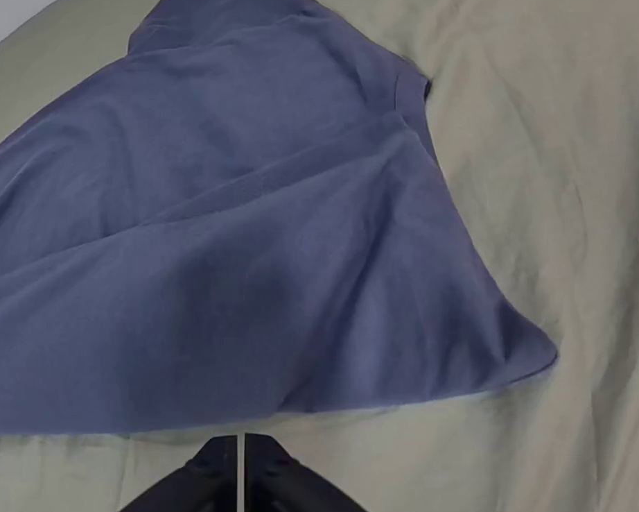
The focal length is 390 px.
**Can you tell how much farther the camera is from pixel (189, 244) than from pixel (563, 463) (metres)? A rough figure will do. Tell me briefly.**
Roughly 0.08 metres.

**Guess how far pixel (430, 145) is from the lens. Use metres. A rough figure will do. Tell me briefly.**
0.22 metres, roughly.

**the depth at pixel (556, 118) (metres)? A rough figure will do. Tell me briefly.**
About 0.22 metres.

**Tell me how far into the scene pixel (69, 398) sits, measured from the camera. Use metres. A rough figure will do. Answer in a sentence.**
It's roughly 0.19 metres from the lens.

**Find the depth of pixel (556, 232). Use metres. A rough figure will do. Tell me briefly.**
0.18 metres from the camera.

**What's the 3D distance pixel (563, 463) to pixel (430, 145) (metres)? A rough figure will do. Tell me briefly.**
Roughly 0.18 metres in a straight line.

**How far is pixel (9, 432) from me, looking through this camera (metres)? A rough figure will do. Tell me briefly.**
0.19 metres, roughly.

